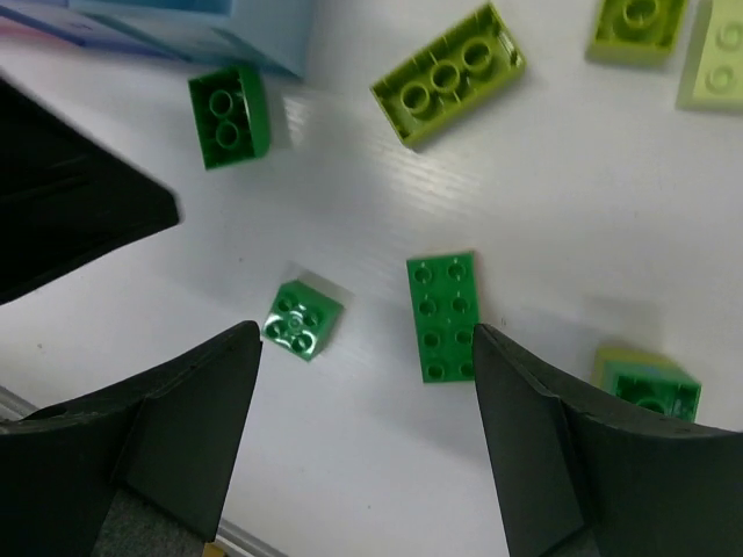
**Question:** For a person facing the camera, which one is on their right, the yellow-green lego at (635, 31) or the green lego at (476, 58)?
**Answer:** The green lego

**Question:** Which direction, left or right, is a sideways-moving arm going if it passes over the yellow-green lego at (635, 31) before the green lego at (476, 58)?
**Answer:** Left

